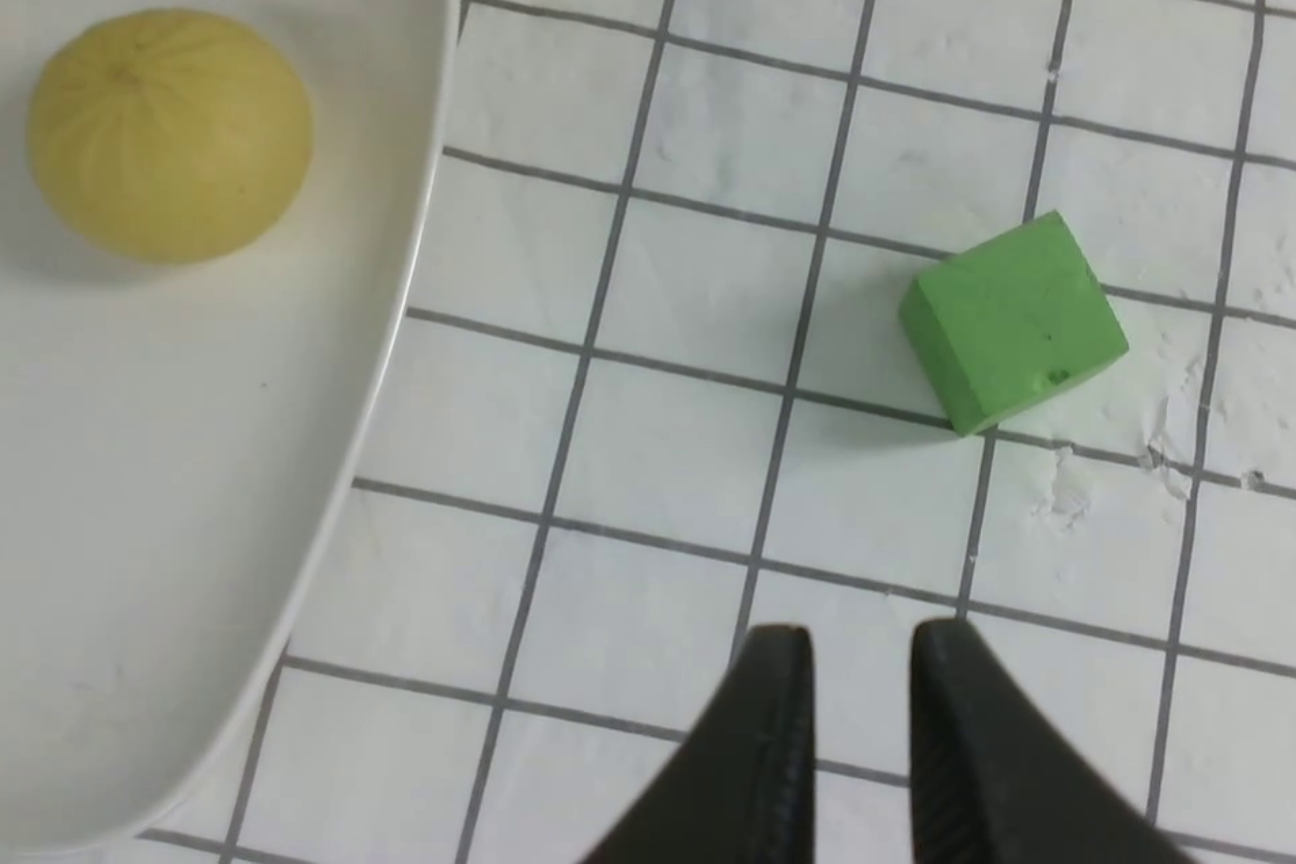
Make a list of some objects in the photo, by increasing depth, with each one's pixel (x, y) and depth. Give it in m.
1. yellow toy potato: [170, 136]; 0.249 m
2. green cube: [1000, 328]; 0.254 m

